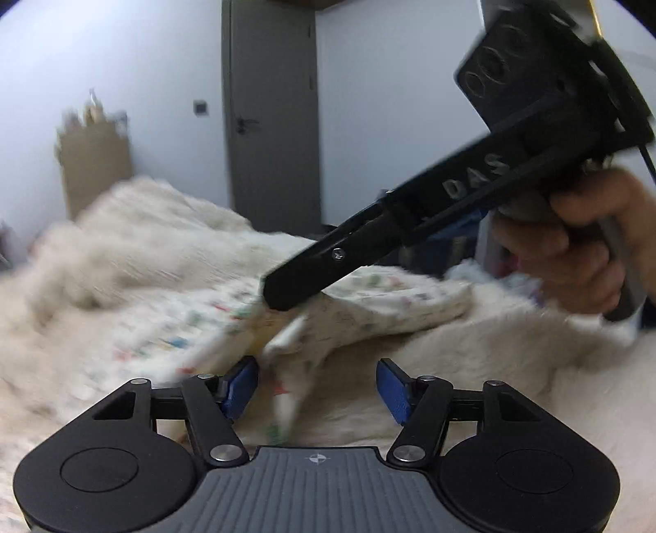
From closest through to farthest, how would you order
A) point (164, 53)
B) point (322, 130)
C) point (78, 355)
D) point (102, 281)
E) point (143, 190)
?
point (78, 355) < point (102, 281) < point (143, 190) < point (164, 53) < point (322, 130)

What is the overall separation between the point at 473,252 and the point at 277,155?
5.152ft

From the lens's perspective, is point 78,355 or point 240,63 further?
point 240,63

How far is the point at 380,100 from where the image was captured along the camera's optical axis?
5.835 ft

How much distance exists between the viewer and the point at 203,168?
1845 mm

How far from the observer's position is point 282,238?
450 mm

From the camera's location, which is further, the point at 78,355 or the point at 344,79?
the point at 344,79

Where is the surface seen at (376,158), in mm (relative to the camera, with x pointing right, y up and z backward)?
(402, 942, -1993)

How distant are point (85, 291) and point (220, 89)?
197.1 centimetres

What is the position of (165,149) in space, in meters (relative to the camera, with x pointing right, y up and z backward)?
(-0.969, 0.906, -1.629)

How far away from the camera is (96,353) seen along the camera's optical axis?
247 millimetres

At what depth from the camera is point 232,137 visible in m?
1.863

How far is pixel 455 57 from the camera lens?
49.70 inches

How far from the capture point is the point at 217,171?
191.3 centimetres

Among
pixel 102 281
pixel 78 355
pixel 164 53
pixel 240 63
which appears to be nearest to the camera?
pixel 78 355

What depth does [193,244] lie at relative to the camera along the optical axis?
0.378 meters

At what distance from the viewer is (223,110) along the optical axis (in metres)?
1.762

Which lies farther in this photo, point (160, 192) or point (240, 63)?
point (240, 63)

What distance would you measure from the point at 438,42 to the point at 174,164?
6.007 feet

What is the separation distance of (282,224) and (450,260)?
1.443 metres

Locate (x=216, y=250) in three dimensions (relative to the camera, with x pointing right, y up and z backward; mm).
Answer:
(-131, 55, -381)

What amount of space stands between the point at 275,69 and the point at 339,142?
76.7cm

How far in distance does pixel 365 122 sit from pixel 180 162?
1.300 m
